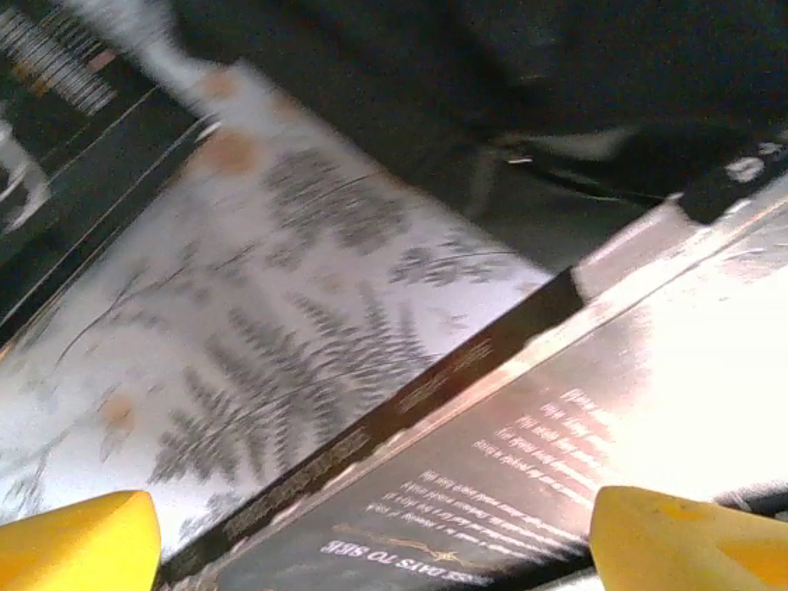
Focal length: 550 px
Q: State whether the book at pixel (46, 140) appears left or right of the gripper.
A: Left
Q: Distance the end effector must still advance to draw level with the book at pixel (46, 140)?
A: 19.0 cm
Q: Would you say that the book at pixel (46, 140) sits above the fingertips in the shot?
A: Yes
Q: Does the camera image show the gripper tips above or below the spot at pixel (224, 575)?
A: Above
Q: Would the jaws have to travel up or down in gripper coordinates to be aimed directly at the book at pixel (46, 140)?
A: Up
